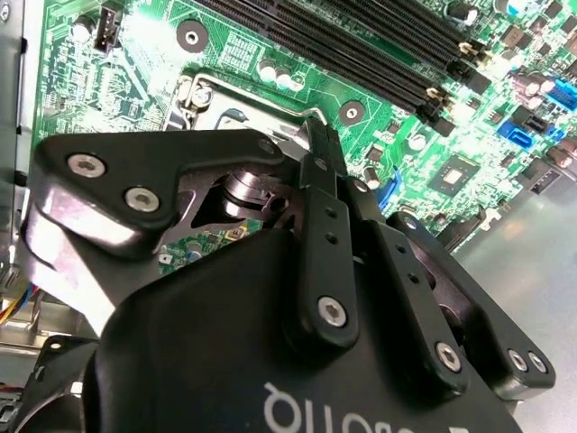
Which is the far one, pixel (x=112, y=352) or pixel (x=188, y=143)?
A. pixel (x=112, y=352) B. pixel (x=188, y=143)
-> B
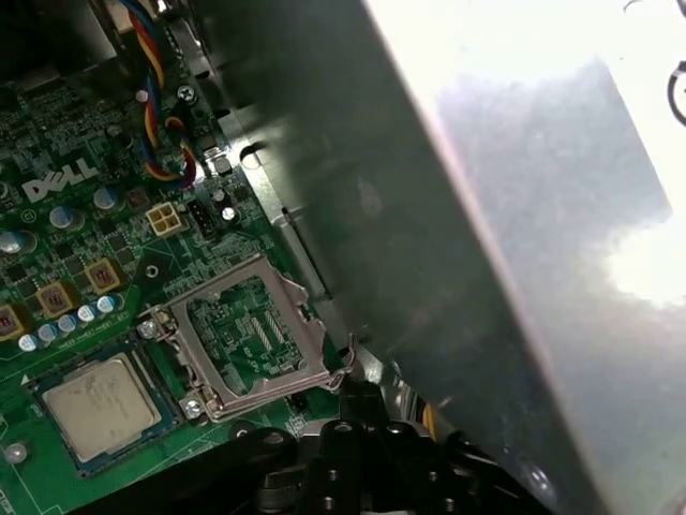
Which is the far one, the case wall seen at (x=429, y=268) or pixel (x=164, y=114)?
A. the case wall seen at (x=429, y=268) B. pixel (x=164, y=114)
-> B
